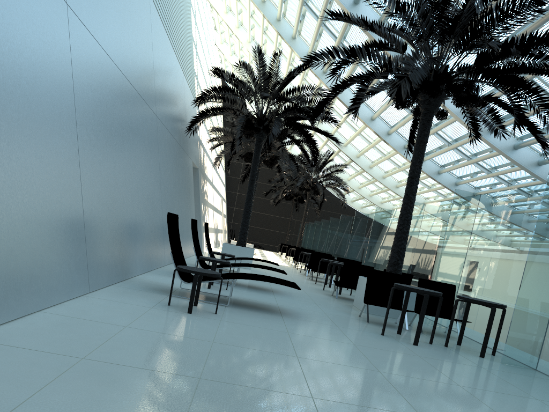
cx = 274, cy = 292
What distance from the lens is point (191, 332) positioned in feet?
15.3

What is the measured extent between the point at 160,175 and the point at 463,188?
15426mm

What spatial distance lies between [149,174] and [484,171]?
13956 mm

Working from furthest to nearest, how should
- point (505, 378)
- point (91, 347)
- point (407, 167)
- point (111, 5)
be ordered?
point (407, 167) → point (111, 5) → point (505, 378) → point (91, 347)

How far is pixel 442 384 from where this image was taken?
4516 millimetres

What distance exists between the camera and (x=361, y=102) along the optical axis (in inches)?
319

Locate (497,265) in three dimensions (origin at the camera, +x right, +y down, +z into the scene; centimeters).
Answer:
(374, -47, 785)

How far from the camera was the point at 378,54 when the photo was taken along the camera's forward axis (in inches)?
354

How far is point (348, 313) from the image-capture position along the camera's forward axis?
8603 mm

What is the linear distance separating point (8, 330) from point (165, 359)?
1.22 m

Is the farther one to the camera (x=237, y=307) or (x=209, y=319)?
(x=237, y=307)

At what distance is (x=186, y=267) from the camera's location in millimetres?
5841

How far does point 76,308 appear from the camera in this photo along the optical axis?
4.73 meters

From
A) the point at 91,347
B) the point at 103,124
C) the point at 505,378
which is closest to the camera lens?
the point at 91,347

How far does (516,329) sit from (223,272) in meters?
7.18

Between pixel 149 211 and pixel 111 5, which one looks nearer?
pixel 111 5

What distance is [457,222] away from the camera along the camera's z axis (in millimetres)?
8933

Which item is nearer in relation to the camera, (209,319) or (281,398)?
(281,398)

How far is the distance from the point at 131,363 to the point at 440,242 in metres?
8.58

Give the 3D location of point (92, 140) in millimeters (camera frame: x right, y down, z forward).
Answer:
(-2322, -1941, 5964)

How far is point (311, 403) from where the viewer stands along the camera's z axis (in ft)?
10.7

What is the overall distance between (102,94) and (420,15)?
525cm

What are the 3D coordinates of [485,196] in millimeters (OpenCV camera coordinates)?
(3923, -1792, 8692)
